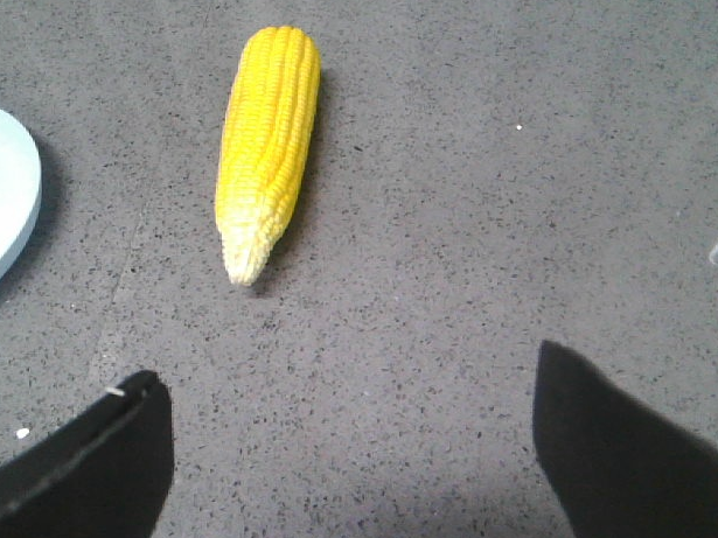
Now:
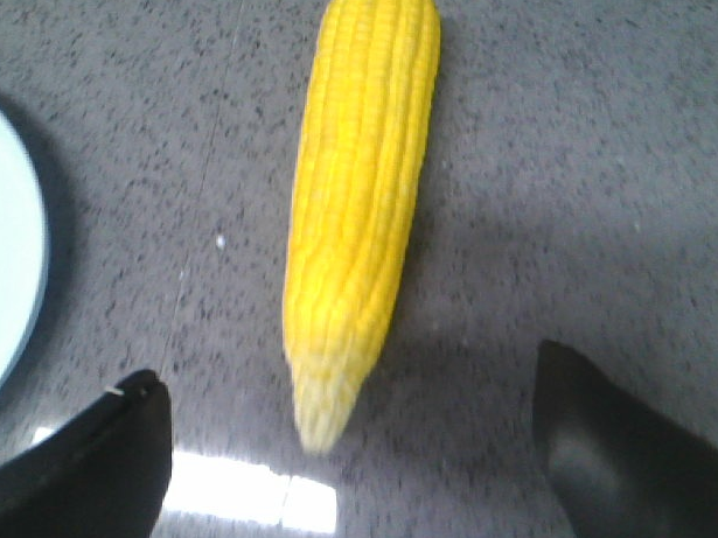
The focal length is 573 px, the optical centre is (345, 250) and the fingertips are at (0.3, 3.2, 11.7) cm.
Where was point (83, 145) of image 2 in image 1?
[71, 147]
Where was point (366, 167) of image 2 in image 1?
[269, 107]
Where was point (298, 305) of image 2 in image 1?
[225, 185]
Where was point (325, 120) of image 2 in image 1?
[242, 88]
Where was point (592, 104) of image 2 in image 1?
[428, 105]
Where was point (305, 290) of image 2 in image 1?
[230, 175]
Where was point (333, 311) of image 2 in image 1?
[249, 181]
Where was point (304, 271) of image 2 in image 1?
[229, 166]
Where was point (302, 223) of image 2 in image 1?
[227, 144]
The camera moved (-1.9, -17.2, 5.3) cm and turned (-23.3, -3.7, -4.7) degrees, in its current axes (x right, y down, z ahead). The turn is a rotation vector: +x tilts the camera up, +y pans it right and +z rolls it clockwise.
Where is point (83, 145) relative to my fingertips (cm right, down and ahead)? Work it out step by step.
In image 1: (71, 147)
Lens distortion: small
Corrected for the turn = (71, 147) rotated by (23.3, 3.7, 4.7) degrees = (91, -147)
Disparity in y = -147 - 145 = -292 px
Pixels from centre = -147 - 250 = -397 px
Depth = (focal length × move down - pixels from centre × move ahead) / disparity = (573 × (-17.2) - (-397) × 5.3) / (-292) = (-9855.6 - (-2104.1)) / (-292) = -7751.5 / (-292) = 26.5 cm
Right of the camera ≈ -12.0 cm
Down from the camera ≈ -4.8 cm
Offset = (right, down, depth) - fingertips = (-12.0, -4.8, 26.5) - (0.3, 3.2, 11.7) = (-12.3, -8.0, 14.8) cm
Would the fingertips close on that exact spot? no
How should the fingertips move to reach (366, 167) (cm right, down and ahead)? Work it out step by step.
In image 1: (269, 107)
Lens distortion: small
Corrected for the turn = (269, 107) rotated by (23.3, 3.7, 4.7) degrees = (320, -190)
Disparity in y = -190 - 167 = -357 px
Pixels from centre = -190 - 250 = -440 px
Depth = (focal length × move down - pixels from centre × move ahead) / disparity = (573 × (-17.2) - (-440) × 5.3) / (-357) = (-9855.6 - (-2332)) / (-357) = -7523.6 / (-357) = 21.1 cm
Right of the camera = (x - centre x) × depth / focal length = (366 - 345) × 21.1 / 573 = 0.8 cm
Down from the camera = (y - centre y) × depth / focal length = (167 - 250) × 21.1 / 573 = -3.1 cm
Offset = (right, down, depth) - fingertips = (0.8, -3.1, 21.1) - (0.3, 3.2, 11.7) = (0.5, -6.3, 9.4) cm
Would the fingertips close on that exact spot? no
